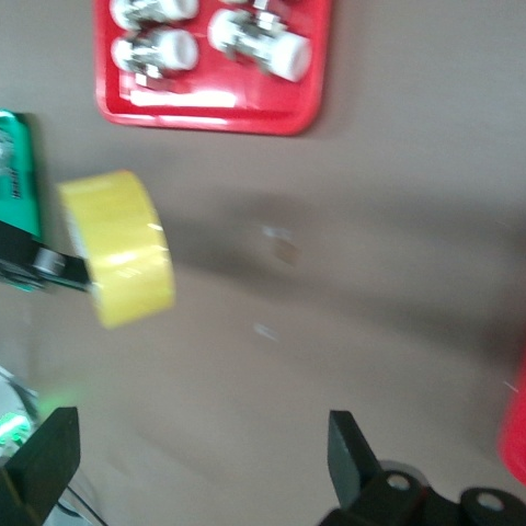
Query: From the wrist camera view, how far is the tray at pixel (225, 95) from the fingertips?
Result: It's 42.3 cm.
